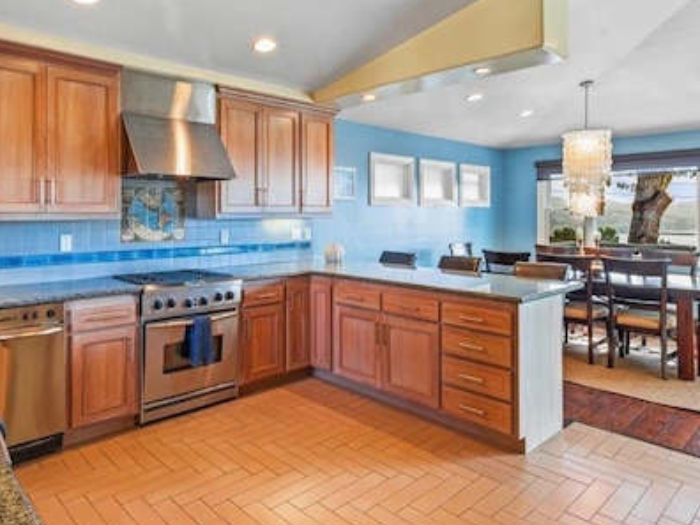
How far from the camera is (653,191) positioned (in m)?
6.65

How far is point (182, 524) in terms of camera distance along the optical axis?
2.34 meters

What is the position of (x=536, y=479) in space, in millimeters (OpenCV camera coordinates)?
(915, 1070, 2845)

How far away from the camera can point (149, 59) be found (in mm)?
3363

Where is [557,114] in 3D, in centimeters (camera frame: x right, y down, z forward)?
(234, -170, 614)

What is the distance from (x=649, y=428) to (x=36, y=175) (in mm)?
3963

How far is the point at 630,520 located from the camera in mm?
2519

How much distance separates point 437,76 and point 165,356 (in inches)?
100

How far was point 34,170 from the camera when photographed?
9.51 feet

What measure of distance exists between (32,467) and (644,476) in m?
3.14

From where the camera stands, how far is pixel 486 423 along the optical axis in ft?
10.4

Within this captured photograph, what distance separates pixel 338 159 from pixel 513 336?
2.83m

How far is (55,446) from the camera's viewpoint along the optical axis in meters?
2.92

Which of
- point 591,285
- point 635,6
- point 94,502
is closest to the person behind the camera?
point 94,502

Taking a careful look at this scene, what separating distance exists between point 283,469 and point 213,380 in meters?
0.96

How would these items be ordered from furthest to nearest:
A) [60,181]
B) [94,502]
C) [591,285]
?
[591,285]
[60,181]
[94,502]

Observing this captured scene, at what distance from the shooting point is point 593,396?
4025mm

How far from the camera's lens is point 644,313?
4.82m

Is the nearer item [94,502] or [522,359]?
[94,502]

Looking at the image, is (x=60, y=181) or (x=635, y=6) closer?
(x=60, y=181)

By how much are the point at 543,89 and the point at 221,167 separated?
3.33 meters

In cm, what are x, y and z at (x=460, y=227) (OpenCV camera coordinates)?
(140, -48, 699)

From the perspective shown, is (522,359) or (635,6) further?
(635,6)
